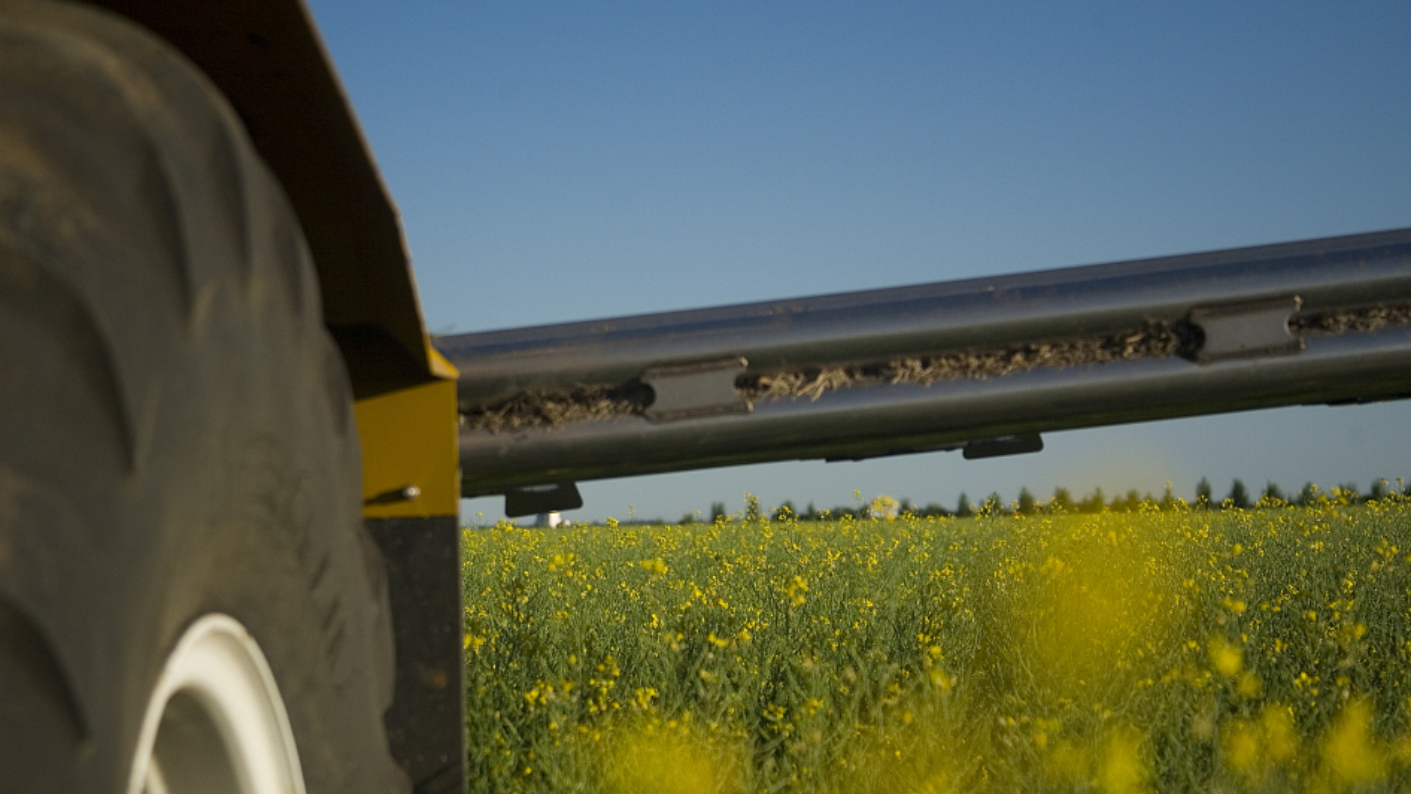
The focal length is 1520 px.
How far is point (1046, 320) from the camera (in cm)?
418.7
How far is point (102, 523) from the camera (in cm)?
184.4
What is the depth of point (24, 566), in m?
1.72
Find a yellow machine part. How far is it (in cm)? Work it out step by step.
Location: (412, 448)
Endpoints: (400, 517), (430, 351)
Span in the image = √((430 − 400)² + (517 − 351)²) = 169 px
Actual span ≈ 38.2 cm
Distance = focal length × actual span ÷ span in the image = 1520 × 38.2 ÷ 169 = 343.6 cm
